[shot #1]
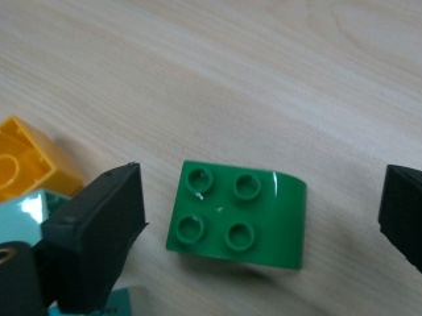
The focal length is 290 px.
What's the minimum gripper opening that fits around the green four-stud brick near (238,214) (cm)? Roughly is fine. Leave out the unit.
3
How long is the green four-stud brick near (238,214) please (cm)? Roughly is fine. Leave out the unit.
5
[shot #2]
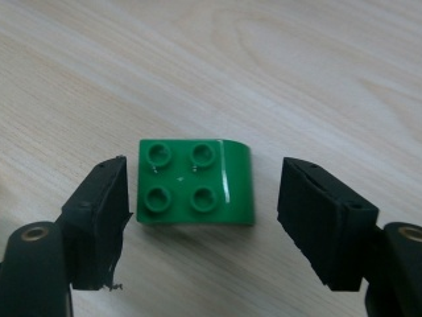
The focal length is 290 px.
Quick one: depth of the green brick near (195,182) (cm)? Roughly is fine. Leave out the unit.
11
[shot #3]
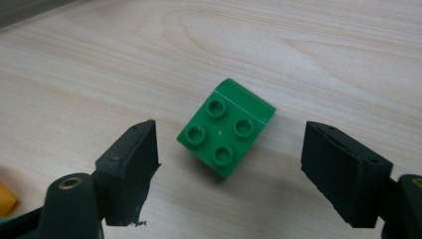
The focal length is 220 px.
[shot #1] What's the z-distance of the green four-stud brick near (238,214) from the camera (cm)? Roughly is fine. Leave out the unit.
10
